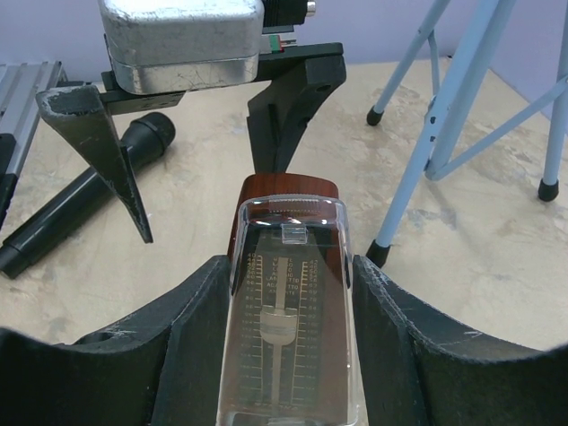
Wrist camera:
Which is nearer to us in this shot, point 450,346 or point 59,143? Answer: Point 450,346.
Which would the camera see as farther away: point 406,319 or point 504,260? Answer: Point 504,260.
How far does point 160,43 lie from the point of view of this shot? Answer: 10.3 centimetres.
